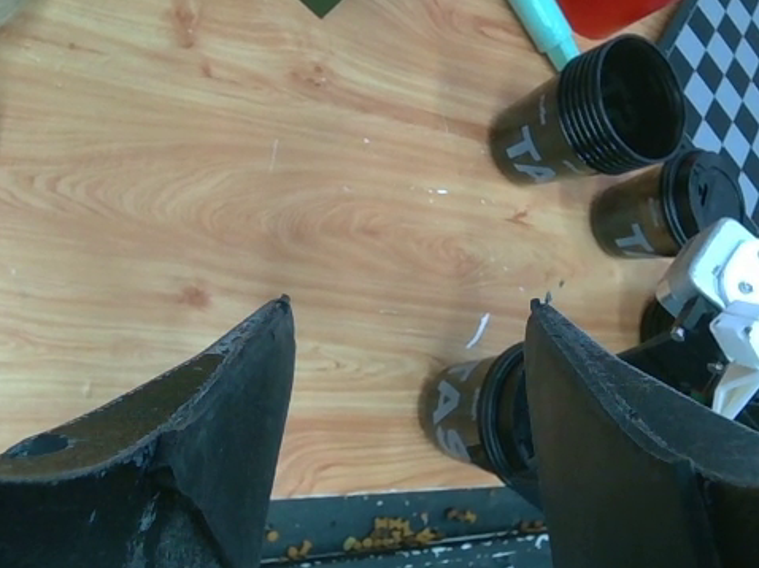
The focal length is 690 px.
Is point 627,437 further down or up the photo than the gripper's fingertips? down
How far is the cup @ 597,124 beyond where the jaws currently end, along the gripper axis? 25.1 centimeters
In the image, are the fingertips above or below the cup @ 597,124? below
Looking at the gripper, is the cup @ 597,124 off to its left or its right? right
